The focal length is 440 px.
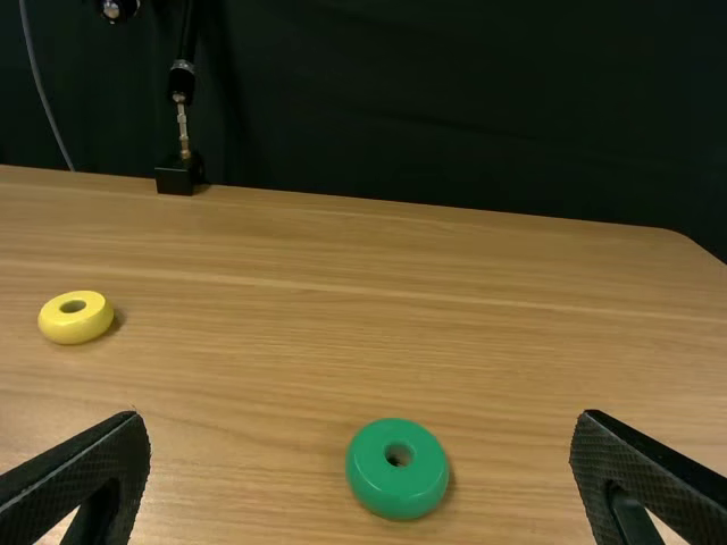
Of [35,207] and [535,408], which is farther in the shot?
[35,207]

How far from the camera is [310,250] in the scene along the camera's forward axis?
18.76 inches

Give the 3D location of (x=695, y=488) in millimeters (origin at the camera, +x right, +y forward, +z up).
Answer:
(47, 60, -30)

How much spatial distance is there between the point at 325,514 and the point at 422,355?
14.9cm

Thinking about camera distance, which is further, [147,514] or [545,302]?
[545,302]

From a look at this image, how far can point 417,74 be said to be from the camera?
616mm

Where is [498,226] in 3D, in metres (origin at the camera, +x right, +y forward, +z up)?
(0.185, 0.574, 0.063)

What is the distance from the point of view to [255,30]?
0.609 meters

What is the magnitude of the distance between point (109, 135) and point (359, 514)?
2.220 ft

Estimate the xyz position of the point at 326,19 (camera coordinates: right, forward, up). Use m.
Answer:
(-0.040, 0.594, 0.346)

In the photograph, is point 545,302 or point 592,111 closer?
point 545,302

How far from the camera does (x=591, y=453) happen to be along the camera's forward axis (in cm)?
8.6

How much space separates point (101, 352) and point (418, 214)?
404 millimetres

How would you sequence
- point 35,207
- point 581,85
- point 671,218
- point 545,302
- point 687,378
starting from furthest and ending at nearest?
point 671,218 → point 581,85 → point 35,207 → point 545,302 → point 687,378

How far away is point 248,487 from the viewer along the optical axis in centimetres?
24.2

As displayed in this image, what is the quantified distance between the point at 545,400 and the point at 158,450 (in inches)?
10.30

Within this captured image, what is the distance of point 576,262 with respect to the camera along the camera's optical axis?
507 mm

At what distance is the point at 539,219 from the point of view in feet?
1.999

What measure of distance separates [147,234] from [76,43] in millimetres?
353

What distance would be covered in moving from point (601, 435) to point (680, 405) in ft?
1.050

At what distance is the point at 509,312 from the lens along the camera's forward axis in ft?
1.345

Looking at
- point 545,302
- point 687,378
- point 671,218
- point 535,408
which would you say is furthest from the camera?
point 671,218

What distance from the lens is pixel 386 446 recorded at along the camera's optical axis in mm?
247
